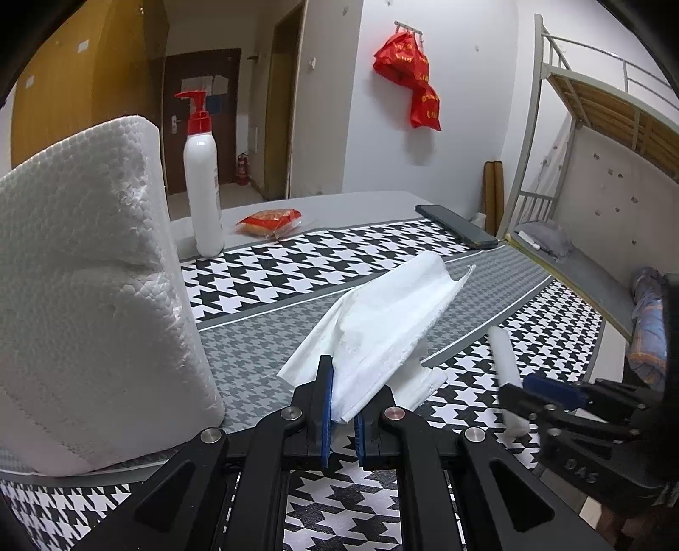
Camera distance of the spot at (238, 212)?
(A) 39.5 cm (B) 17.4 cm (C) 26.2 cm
A
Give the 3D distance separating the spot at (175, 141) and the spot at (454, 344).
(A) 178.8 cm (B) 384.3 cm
B
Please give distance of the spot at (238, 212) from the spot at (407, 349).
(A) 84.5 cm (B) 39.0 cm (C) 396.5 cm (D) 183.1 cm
B
